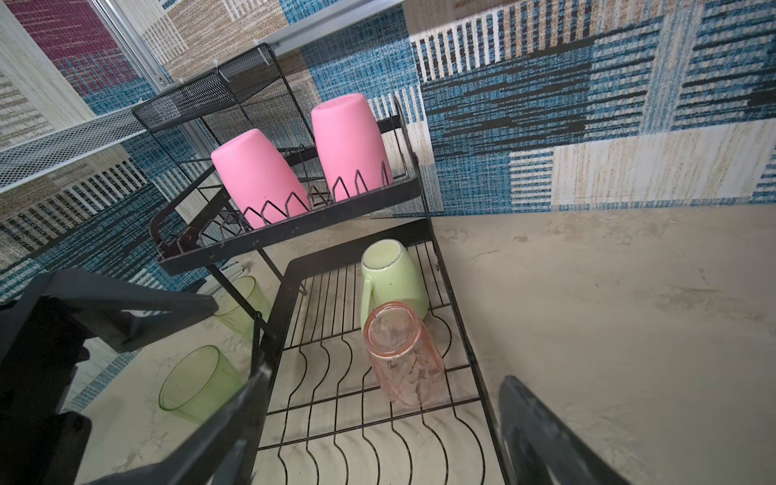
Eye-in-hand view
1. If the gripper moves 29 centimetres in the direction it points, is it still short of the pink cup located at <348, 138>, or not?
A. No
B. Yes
A
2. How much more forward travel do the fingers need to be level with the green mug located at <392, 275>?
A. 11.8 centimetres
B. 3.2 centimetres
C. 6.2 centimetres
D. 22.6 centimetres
D
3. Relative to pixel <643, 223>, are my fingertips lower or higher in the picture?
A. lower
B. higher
A
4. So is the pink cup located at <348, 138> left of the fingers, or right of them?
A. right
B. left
B
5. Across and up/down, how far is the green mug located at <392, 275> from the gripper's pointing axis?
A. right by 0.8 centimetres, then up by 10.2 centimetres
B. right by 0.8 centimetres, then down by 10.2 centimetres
B
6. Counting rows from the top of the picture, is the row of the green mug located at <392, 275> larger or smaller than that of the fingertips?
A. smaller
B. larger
A
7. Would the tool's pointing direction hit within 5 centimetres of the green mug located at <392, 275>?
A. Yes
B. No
B
